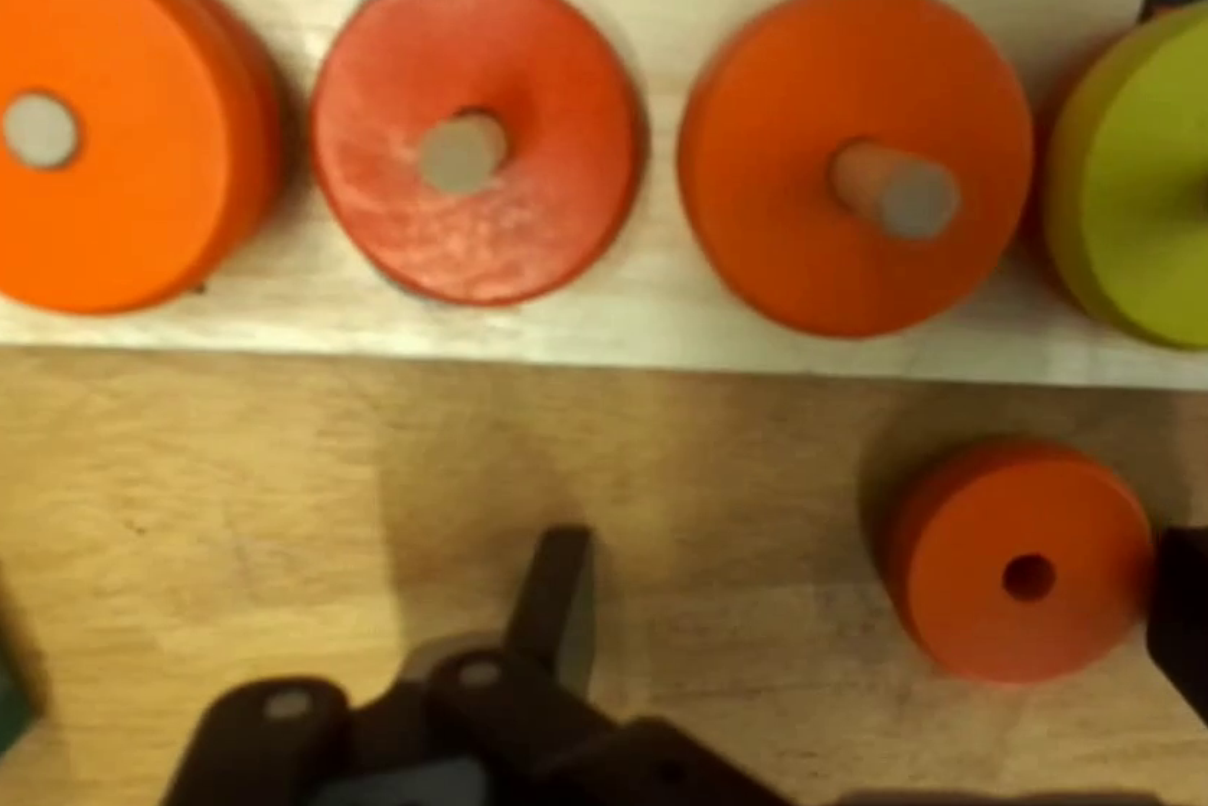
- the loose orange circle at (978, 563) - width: 37 millimeters
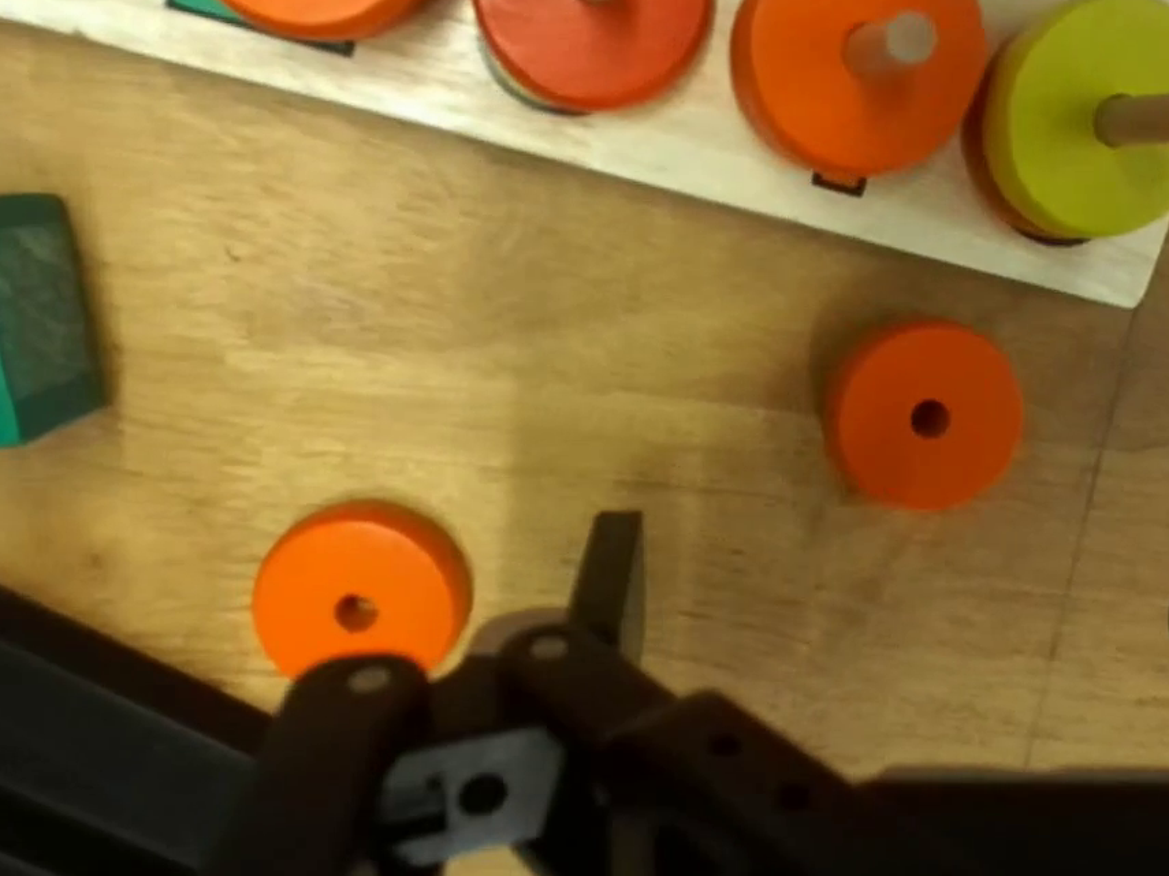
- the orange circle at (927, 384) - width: 38 millimeters
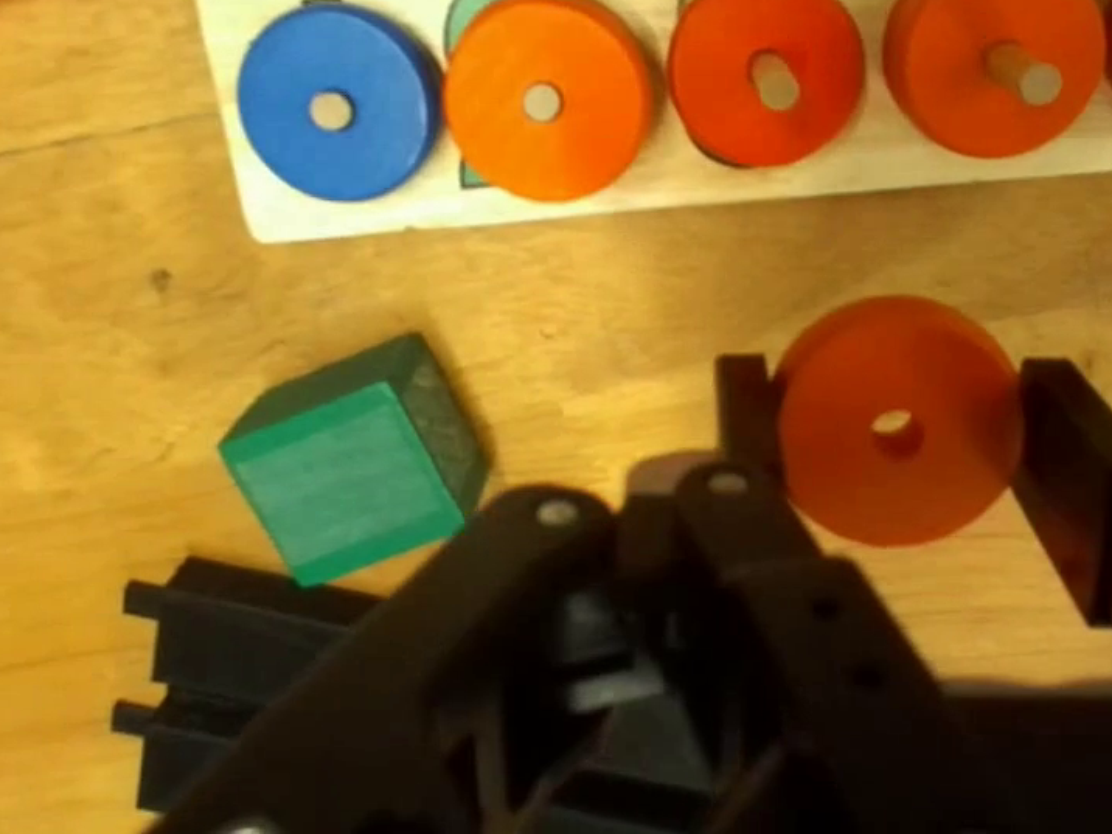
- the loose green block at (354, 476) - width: 48 millimeters
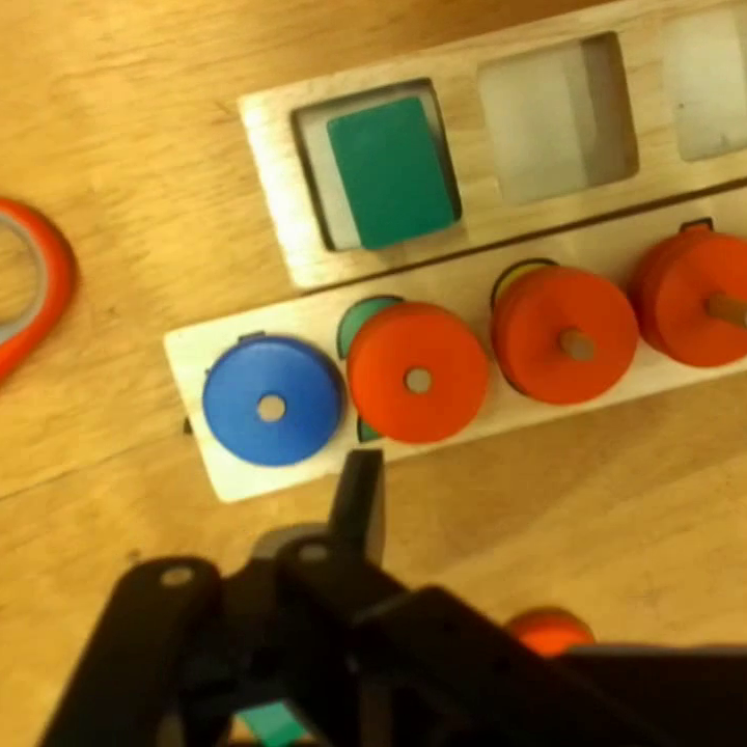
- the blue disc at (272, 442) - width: 38 millimeters
